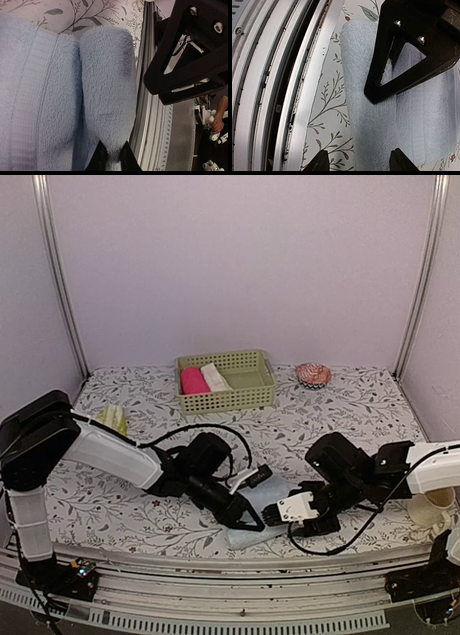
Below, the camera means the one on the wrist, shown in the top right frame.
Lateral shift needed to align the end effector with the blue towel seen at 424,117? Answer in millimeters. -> 87 millimeters to the right to line up with the blue towel seen at 424,117.
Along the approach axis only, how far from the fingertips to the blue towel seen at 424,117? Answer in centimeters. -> Approx. 7.3 centimeters.
